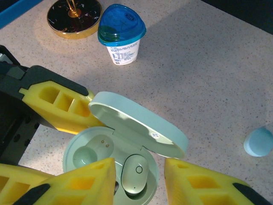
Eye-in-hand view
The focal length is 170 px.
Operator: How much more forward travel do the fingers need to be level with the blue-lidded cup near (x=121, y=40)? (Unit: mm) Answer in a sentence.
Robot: Along the gripper's pointing direction, the blue-lidded cup near (x=121, y=40) lies ahead of the fingertips by 276 millimeters.
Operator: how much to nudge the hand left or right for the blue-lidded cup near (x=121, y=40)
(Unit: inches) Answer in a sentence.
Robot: Lining my fingers up with the blue-lidded cup near (x=121, y=40) takes a sideways move of 1.3 inches to the left.
